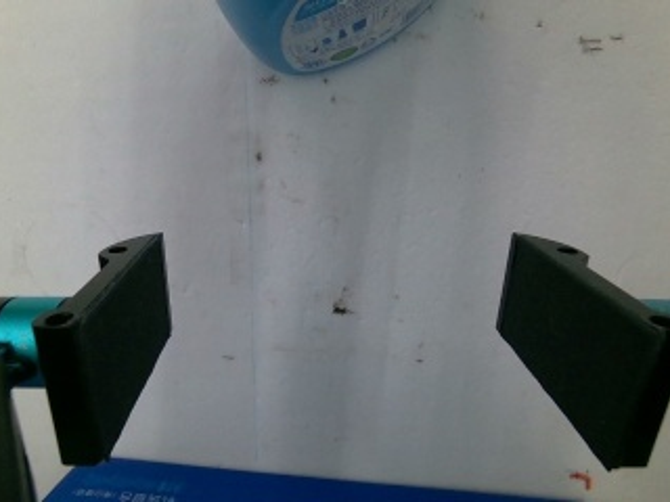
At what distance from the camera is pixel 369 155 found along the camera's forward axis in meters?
0.191

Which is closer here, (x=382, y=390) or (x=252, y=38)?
(x=252, y=38)

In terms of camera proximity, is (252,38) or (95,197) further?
(95,197)

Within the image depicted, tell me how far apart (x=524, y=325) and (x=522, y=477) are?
15.1cm

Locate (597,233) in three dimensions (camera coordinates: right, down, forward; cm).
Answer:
(10.7, -0.7, 19.6)

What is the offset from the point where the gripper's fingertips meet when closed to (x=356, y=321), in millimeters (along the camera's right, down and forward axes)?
(9, 25, 91)

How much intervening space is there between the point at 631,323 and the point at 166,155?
0.176 m

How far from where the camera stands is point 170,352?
0.684 ft

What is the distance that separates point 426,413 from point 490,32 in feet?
0.537

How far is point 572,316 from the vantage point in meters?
0.087

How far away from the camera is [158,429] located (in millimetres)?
216

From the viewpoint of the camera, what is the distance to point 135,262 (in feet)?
0.283

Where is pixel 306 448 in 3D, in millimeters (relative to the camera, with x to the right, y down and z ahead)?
(-14, 94, 216)

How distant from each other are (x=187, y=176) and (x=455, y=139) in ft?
0.375

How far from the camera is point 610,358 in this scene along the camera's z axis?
7.7cm

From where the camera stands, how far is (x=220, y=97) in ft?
0.615

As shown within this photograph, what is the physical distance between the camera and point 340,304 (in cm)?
20.3

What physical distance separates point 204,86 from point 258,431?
0.160m

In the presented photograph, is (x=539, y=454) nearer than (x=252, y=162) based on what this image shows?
No

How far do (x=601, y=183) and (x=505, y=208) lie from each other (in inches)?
1.51

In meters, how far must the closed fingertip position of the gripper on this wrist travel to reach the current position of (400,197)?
0.090

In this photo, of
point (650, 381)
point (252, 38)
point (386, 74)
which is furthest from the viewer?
point (386, 74)

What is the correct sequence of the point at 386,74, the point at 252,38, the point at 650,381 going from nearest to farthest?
1. the point at 650,381
2. the point at 252,38
3. the point at 386,74

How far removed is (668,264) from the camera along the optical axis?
19.8 centimetres

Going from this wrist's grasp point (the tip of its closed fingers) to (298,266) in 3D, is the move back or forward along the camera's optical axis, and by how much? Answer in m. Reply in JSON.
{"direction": "forward", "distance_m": 0.087}

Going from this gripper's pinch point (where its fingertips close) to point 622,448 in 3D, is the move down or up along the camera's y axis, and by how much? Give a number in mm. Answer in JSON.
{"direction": "down", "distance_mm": 25}

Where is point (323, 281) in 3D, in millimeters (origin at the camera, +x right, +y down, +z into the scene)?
(-6, 13, 201)
